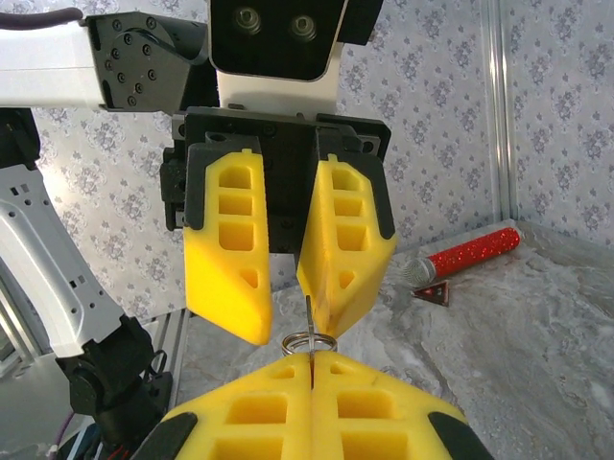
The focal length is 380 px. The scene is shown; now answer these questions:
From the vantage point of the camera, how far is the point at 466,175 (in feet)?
2.71

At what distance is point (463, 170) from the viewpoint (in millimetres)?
821

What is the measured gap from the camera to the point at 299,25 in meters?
0.13

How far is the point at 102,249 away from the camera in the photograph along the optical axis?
2.296ft

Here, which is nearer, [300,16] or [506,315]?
[300,16]

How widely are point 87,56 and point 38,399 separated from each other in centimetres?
57.7

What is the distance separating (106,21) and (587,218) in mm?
777

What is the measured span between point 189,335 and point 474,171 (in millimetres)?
681

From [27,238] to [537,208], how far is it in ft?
2.82

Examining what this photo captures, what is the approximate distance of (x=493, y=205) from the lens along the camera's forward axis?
2.819 ft

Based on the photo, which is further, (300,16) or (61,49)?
(61,49)

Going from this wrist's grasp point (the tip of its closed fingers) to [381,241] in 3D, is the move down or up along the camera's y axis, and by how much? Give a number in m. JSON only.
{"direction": "up", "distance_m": 0.032}

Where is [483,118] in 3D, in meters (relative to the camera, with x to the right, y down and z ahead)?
(0.374, -0.240, 0.797)

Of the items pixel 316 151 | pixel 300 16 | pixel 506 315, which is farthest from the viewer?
pixel 506 315

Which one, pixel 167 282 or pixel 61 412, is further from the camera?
pixel 167 282

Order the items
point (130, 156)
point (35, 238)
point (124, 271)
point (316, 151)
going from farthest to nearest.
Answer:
point (124, 271)
point (130, 156)
point (35, 238)
point (316, 151)

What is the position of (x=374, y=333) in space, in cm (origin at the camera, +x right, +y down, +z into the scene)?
(9.7, 15.1, 54.6)

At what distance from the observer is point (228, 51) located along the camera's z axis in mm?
138

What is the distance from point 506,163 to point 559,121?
152 mm

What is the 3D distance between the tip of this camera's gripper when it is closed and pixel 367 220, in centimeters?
5.7

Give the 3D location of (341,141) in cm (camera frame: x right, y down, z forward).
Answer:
(1.3, -3.6, 15.2)

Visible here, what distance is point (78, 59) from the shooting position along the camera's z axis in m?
0.24

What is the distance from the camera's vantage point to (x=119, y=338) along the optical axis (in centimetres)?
41.5

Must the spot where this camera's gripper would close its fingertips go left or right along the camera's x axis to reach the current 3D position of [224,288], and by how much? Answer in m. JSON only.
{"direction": "left", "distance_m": 0.026}

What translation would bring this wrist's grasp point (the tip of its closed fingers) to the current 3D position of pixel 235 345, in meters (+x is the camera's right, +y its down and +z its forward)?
(-0.118, 0.150, 0.507)

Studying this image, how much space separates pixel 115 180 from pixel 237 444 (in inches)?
27.94

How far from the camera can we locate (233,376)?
530mm
